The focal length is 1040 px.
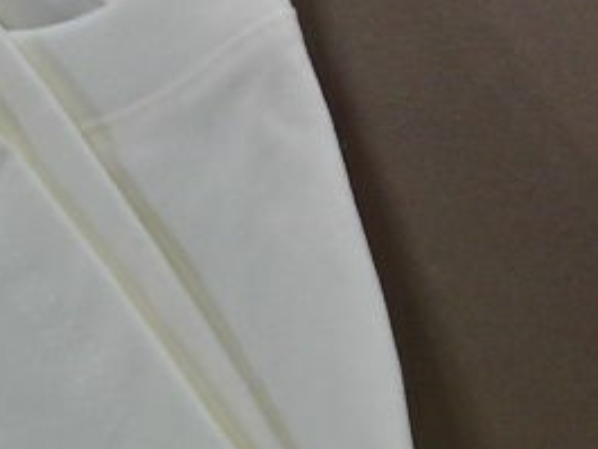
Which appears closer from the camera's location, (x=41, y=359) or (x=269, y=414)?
(x=269, y=414)

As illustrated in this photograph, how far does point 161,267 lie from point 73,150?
29mm

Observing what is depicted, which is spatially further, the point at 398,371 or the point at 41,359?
the point at 41,359

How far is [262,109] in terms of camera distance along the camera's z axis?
0.191 metres

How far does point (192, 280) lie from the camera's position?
19.2cm

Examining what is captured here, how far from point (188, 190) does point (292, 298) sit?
0.095ft

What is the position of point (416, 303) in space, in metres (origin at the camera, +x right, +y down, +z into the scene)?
(0.021, 0.014, 0.190)

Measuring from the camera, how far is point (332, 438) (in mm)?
177

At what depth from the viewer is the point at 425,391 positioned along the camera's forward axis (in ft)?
0.623

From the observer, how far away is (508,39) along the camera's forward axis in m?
0.183

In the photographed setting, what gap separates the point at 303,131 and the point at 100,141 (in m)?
0.040

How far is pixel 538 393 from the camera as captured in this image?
0.606 ft

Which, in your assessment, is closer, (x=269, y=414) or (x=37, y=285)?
(x=269, y=414)

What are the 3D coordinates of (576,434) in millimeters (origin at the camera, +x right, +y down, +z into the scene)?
(49, 37, 183)

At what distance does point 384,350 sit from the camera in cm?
17.6

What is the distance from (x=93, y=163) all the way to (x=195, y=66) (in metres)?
0.027

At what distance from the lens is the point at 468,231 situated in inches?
7.35

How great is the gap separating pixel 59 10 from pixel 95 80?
0.053 ft

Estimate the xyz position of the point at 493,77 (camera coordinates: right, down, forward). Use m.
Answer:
(0.035, -0.026, 0.184)

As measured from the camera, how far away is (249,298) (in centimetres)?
18.8
